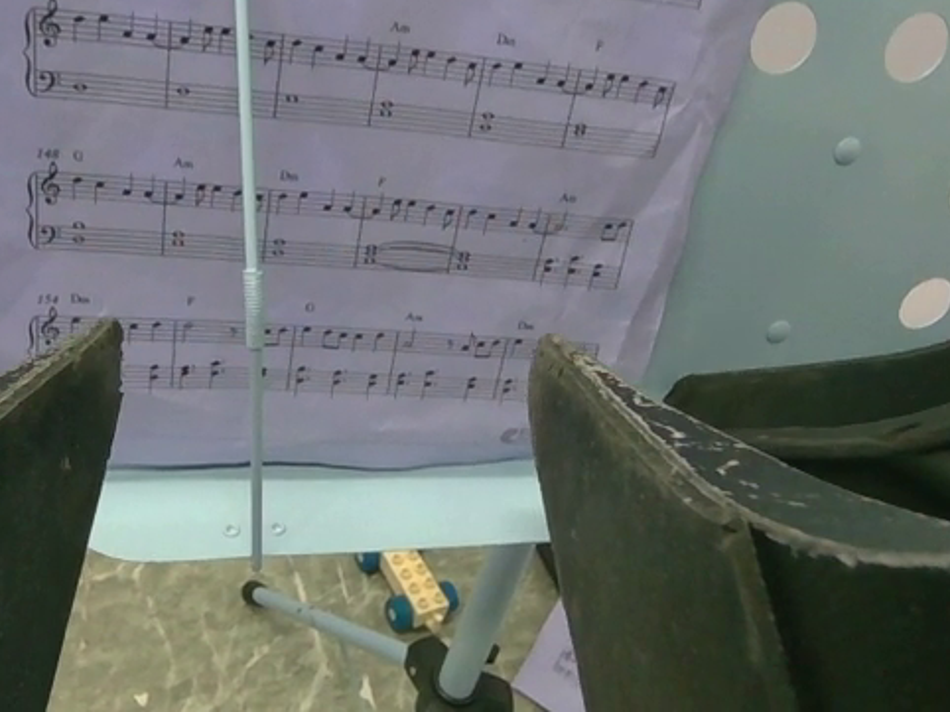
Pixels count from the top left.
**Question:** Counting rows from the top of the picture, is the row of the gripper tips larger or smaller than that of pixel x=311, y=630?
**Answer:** The row number is smaller for the gripper tips.

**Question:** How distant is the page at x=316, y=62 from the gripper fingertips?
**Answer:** 91 mm, roughly.

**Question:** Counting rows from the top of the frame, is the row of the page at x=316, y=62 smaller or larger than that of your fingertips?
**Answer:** The row number is smaller for the page at x=316, y=62.

